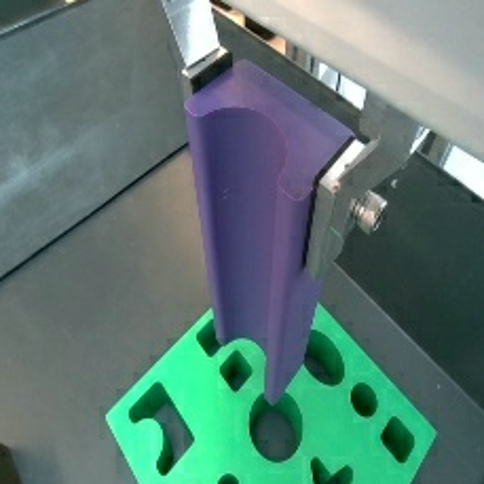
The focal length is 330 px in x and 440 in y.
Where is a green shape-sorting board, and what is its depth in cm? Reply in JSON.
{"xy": [193, 434], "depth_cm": 31.4}
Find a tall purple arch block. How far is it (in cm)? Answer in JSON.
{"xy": [258, 146], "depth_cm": 13.2}
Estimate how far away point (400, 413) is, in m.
0.323
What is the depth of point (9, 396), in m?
0.378
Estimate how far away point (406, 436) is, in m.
0.322
